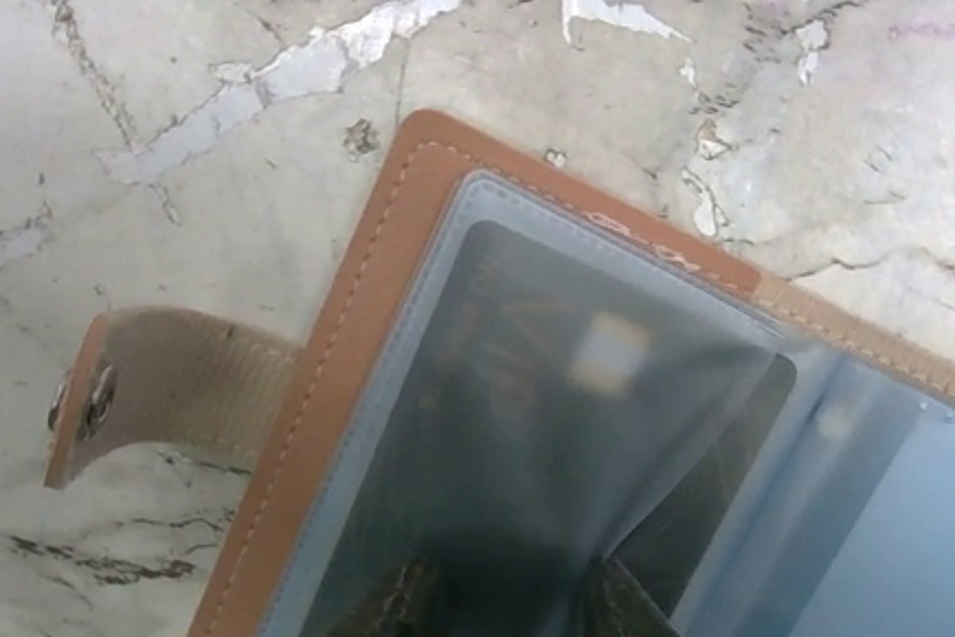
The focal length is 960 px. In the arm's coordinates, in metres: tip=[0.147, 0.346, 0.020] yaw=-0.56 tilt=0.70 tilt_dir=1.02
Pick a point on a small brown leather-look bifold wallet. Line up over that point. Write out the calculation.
Small brown leather-look bifold wallet: at (565, 398)
Going straight down, the gripper lands at: (516, 564)
Error right in the image ~ 0.008 m
Error up in the image ~ 0.027 m
Image right, in the arm's axes = (cos(yaw), sin(yaw)) = (cos(-0.56), sin(-0.56)) = (0.847, -0.531)
Image up, in the arm's axes = (-sin(yaw), cos(yaw)) = (0.531, 0.847)
Move = error right * image right + error up * image up = 0.008 * (0.847, -0.531) + 0.027 * (0.531, 0.847) = (0.021, 0.019) m
Target = tip + move = (0.147, 0.346) + (0.021, 0.019) = (0.168, 0.365) m
Length of the move = sqrt(0.021**2 + 0.019**2) = 0.028 m
Lined up before the move (within 0.02 m)? 0.028 >= 0.02, so no
